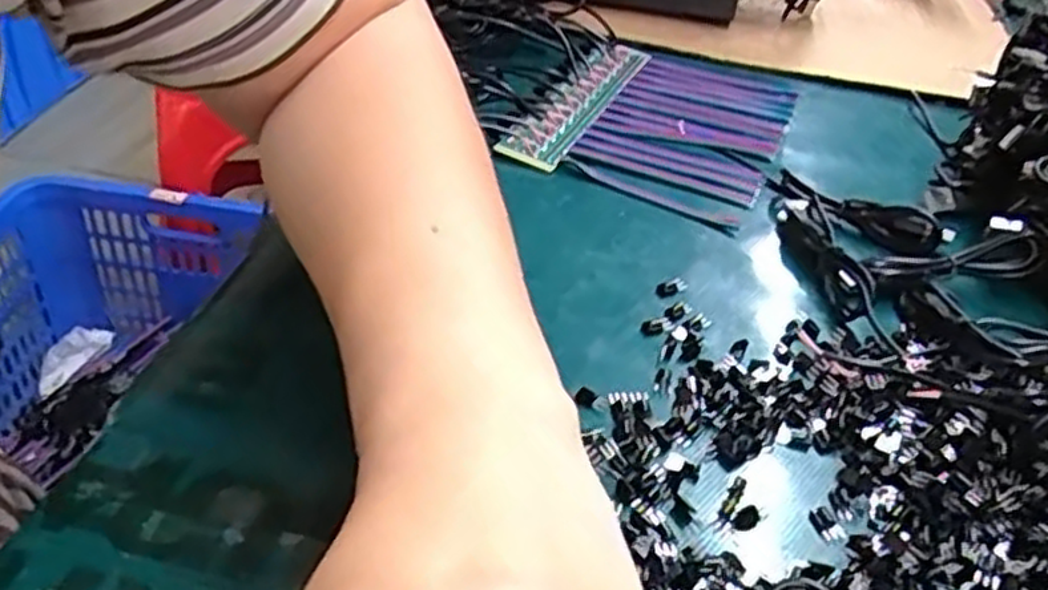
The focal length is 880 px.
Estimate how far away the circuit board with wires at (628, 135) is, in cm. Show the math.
Edge pixels: (508, 116), (757, 199)
Physical span ≈ 14.1 cm
Span in the image = √((757 − 508)² + (199 − 116)²) = 262 px
Distance from the camera = focal length × physical span ÷ span in the image = 880 × 14.1 ÷ 262 = 47.4 cm
